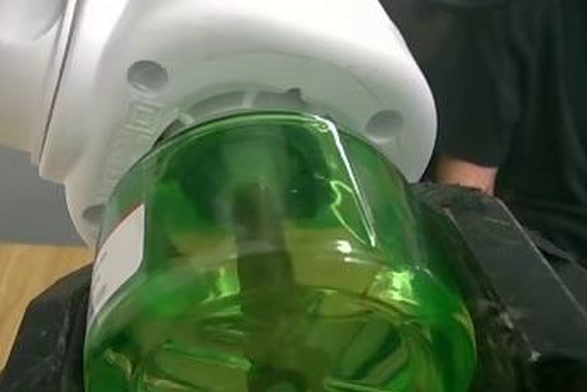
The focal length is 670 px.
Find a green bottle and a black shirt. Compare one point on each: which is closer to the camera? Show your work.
Green bottle: at (280, 343), depth ≈ 7.0 cm
Black shirt: at (579, 97), depth ≈ 91.2 cm
Depths: 7.0 < 91.2
Closer to the camera: green bottle
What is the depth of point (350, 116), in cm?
9.1
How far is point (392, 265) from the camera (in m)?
0.07
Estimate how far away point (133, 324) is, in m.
0.07
